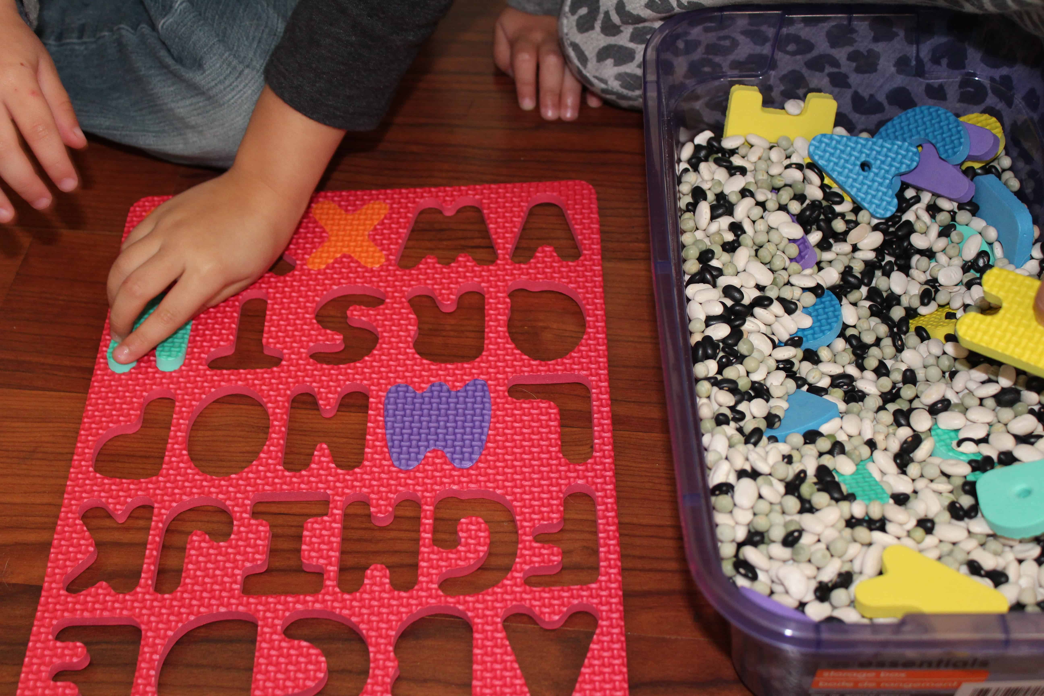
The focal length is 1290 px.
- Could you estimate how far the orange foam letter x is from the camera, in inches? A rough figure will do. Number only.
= 25
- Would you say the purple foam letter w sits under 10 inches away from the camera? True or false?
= false
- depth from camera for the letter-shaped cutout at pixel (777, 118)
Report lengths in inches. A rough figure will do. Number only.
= 24
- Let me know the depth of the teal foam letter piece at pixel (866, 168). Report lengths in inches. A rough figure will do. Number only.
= 24
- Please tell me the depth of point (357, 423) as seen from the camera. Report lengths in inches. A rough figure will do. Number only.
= 23
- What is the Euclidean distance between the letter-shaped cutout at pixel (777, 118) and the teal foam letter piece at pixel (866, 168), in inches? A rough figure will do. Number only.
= 2
